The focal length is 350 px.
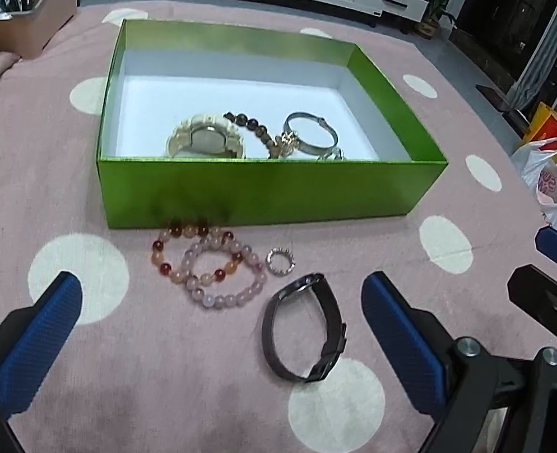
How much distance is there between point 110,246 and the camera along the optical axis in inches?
8.72

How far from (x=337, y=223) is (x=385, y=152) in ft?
0.37

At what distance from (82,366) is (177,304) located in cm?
7.5

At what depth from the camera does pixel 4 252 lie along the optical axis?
0.614 feet

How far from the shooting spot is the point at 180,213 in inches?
9.14

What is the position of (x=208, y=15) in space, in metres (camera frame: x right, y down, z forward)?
(-0.099, -0.325, 0.453)

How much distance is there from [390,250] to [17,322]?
282mm

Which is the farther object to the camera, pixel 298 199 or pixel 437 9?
pixel 437 9

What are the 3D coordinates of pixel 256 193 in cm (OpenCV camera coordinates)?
(-1.5, -2.3, 23.3)

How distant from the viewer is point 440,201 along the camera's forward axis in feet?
1.18

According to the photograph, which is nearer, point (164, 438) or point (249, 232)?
point (164, 438)

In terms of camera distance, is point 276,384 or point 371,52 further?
point 371,52

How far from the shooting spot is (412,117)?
306mm

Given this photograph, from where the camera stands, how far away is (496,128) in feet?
5.36

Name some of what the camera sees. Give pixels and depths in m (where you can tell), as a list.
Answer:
- dark bead bracelet [253, 125]
- black watch [305, 327]: 0.234 m
- bangle [308, 134]
- ring [280, 260]
- green box [265, 190]: 0.233 m
- pale watch [208, 142]: 0.278 m

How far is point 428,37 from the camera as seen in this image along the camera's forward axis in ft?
7.28

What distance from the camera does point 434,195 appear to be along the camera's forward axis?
1.190 feet

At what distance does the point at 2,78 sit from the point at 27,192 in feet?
0.63
